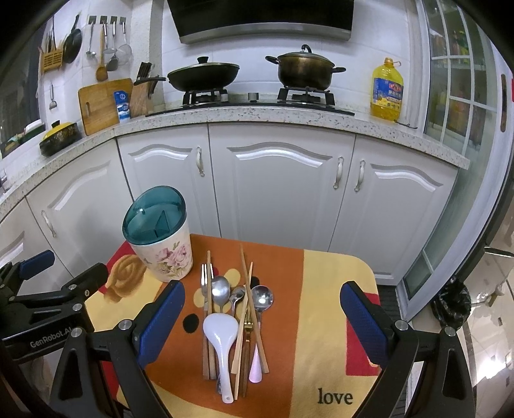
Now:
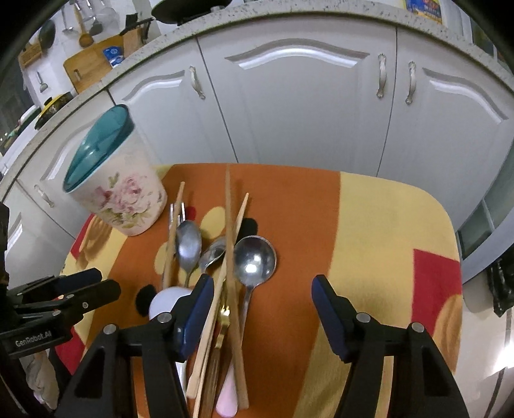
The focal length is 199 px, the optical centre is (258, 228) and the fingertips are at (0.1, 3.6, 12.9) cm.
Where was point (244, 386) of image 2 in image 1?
[265, 360]
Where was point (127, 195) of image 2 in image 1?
[180, 255]
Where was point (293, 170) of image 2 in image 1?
[276, 248]
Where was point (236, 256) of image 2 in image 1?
[253, 295]
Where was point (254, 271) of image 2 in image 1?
[263, 302]
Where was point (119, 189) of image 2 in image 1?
[177, 251]
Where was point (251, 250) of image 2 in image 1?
[261, 292]
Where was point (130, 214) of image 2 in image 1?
[176, 268]
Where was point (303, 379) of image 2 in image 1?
[295, 353]
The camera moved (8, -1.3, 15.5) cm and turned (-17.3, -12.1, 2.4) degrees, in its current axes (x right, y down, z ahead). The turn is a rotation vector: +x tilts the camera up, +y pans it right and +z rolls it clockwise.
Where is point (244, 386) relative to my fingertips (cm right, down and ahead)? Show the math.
Match in image 1: (265, 360)
Lens distortion: noticeable, but triangulation still works here
Without the rotation = (265, 360) rotated by (17.3, 12.1, -2.4) degrees = (308, 287)
Disparity in y = 287 - 386 = -99 px
Pixels from centre = 287 - 228 = 59 px
Depth = (focal length * move down - pixels from centre * move ahead) / disparity = (199 * (-1.3) - 59 * 15.5) / (-99) = (-258.7 - 914.5) / (-99) = -1173.2 / (-99) = 11.9 cm
Right of the camera ≈ -1.1 cm
Down from the camera ≈ 12.4 cm
From the fingertips = (right, down, depth) - fingertips = (-1.1, 12.4, 11.9) - (0.1, 3.6, 12.9) = (-1.2, 8.8, -1.0) cm
If I closed now, would that point be between the fingertips? no
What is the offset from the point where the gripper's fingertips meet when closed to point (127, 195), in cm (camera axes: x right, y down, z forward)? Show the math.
Match in image 1: (180, 255)
Lens distortion: too large to triangulate
Estimated depth ≈ 18.1 cm
Right of the camera ≈ -14.5 cm
Down from the camera ≈ -3.7 cm
From the fingertips = (right, down, depth) - fingertips = (-14.5, -3.7, 18.1) - (0.1, 3.6, 12.9) = (-14.6, -7.3, 5.2) cm
If I closed now, would that point be between the fingertips? no
